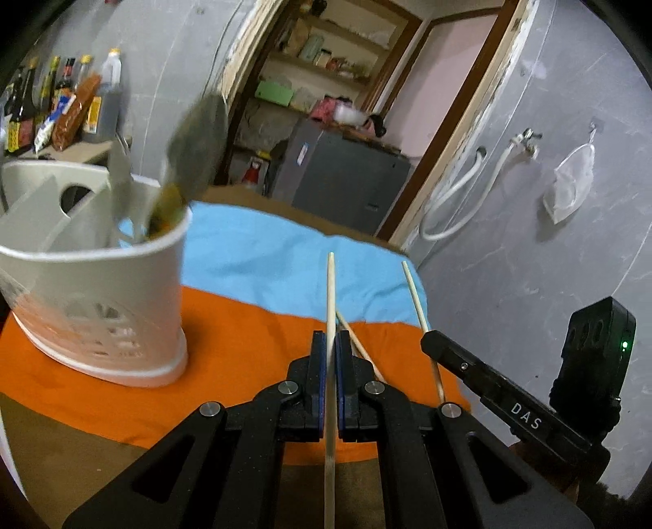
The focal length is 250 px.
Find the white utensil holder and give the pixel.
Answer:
[98,309]

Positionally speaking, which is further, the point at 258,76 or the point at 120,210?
the point at 258,76

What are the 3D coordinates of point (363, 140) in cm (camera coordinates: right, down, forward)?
(16.4, -60.6, 100.9)

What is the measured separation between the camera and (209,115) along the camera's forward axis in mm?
75

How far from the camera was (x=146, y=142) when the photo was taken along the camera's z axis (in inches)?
18.48

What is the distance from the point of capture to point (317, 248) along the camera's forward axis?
0.340 metres

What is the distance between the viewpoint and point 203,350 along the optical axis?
0.179 metres

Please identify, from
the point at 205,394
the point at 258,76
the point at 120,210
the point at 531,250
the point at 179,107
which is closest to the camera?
the point at 120,210

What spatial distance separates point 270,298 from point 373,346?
12.6 centimetres

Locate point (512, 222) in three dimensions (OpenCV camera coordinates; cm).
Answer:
(55.4, -15.6, 58.6)

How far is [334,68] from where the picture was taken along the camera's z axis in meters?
1.383

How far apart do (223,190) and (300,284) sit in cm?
19.9

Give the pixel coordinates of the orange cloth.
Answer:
(245, 350)

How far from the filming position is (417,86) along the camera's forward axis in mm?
1165

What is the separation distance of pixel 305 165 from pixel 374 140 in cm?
35.9

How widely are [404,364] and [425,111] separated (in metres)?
1.357

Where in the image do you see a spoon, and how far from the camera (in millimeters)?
(196,143), 79 millimeters

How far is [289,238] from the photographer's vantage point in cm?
32.6

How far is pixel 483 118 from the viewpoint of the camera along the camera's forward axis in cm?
59.1

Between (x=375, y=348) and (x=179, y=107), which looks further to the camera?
(x=179, y=107)

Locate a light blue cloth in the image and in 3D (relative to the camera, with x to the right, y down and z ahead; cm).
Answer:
(261, 252), at (-7.8, -2.6, 28.8)
